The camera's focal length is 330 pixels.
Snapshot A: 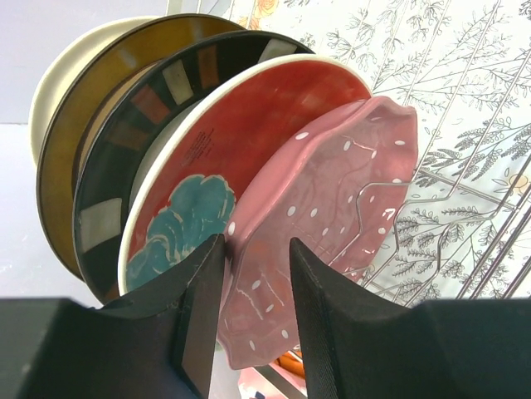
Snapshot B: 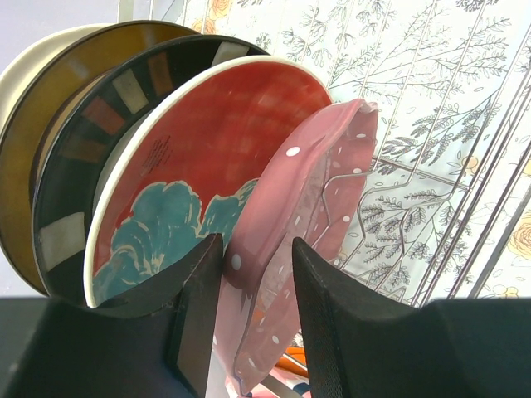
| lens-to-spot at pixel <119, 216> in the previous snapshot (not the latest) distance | 7.4 in |
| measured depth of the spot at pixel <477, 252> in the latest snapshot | 10.4 in |
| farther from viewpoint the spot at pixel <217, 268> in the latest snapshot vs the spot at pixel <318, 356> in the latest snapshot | The spot at pixel <217, 268> in the latest snapshot |
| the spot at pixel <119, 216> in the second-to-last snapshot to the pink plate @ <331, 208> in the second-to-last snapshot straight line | 5.1 in |
